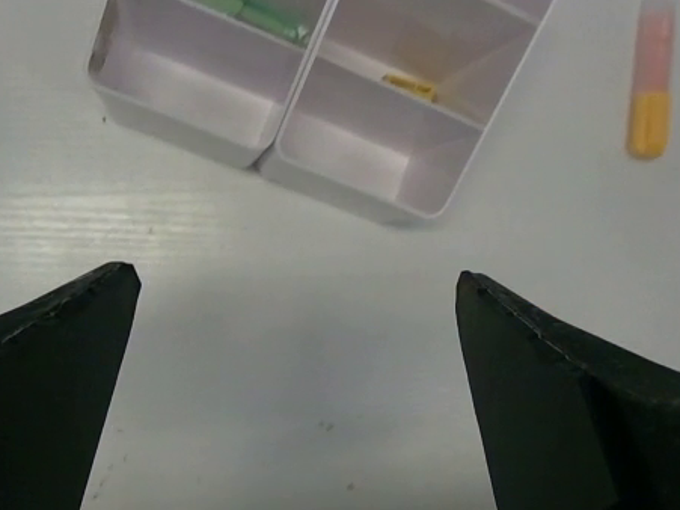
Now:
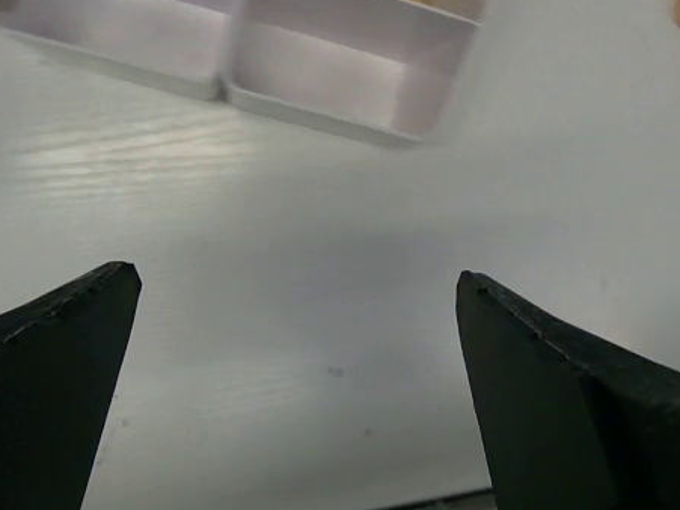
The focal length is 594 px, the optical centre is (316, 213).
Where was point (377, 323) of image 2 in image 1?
[368, 384]
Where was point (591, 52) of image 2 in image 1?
[561, 167]
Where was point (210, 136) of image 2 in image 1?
[239, 200]
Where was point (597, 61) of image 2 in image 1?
[565, 174]
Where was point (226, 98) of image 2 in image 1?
[259, 169]
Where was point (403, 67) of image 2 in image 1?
[410, 161]
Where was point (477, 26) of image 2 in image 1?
[480, 130]
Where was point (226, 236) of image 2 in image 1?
[242, 289]
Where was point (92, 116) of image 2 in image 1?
[138, 171]
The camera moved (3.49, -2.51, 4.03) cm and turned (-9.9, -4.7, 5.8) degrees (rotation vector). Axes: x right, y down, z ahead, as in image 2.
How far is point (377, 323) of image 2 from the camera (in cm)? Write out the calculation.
Same point in image 1: (368, 384)
Lens distortion: small
With the camera's turn undone = (368, 384) rotated by (9.9, 4.7, -5.8) degrees = (427, 270)
Shift in y = 270 - 323 = -53 px
Pixels from centre = 270 - 213 = 57 px
Depth = (focal length * move down - pixels from centre * move ahead) / shift = (594 * (-2.51) - 57 * 4.03) / (-53) = (-1490.94 - 229.71) / (-53) = -1720.65 / (-53) = 32.5 cm
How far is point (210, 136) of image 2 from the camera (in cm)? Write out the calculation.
Same point in image 1: (239, 200)
Lens distortion: small
With the camera's turn undone = (239, 200) rotated by (9.9, 4.7, -5.8) degrees = (281, 102)
Shift in x = 281 - 210 = 71 px
Pixels from centre = 281 - 316 = -35 px
Depth = (focal length * move right - pixels from centre * move ahead) / shift = (594 * 3.49 - (-35) * 4.03) / 71 = (2073.06 - (-141.05)) / 71 = 2214.11 / 71 = 31.2 cm
